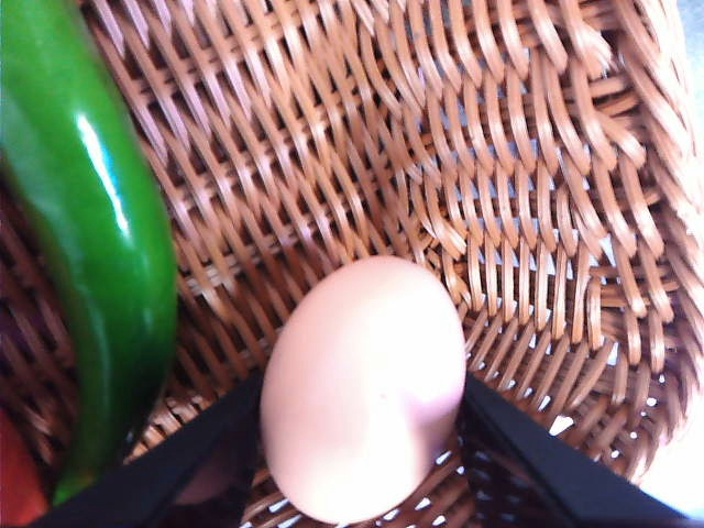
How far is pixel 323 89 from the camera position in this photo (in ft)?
0.39

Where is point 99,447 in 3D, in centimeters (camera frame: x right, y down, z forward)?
(-5.4, 3.7, 10.2)

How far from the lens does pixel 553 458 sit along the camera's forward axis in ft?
0.27

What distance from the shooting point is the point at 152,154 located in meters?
0.11

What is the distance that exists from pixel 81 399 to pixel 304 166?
0.07m

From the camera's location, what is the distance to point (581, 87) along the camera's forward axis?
0.323 feet

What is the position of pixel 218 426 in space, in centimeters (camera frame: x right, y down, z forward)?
(-2.8, 3.1, 9.5)

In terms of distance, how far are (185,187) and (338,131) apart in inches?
1.53

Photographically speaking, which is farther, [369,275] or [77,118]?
[369,275]

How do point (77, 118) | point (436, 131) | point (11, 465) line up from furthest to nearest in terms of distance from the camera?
point (436, 131), point (11, 465), point (77, 118)

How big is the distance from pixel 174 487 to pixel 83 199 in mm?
48

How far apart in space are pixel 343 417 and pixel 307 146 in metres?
0.07

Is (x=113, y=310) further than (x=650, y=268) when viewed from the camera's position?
No

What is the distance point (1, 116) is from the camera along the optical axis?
74 millimetres

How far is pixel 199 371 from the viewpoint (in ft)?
0.41

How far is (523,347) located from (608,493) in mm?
68

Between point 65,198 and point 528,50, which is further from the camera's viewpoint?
point 528,50

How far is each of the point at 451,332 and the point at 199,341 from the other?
0.06 meters

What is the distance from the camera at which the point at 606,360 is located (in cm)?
12.9

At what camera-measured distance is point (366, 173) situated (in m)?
0.13

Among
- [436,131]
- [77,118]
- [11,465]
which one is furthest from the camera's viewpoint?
[436,131]

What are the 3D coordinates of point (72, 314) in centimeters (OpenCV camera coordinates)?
(-5.4, 0.9, 9.2)

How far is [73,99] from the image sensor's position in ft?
0.25
